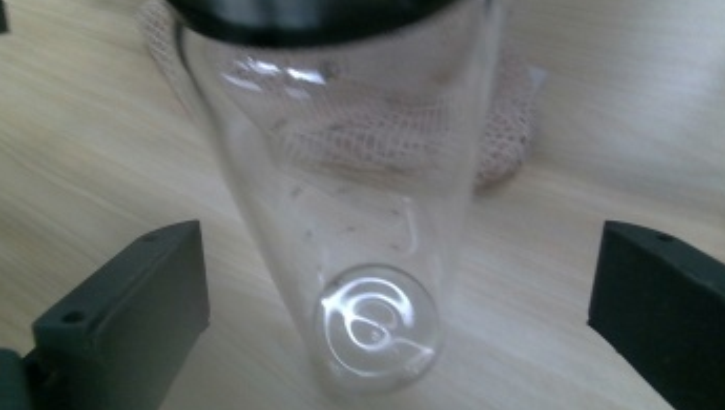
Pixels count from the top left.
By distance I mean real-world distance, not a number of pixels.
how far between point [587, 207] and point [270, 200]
153 mm
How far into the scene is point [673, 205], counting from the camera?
212 mm
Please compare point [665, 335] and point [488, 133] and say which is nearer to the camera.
Point [665, 335]
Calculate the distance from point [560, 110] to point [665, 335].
199 mm
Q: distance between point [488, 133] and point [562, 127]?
54 mm
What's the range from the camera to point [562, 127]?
246 mm
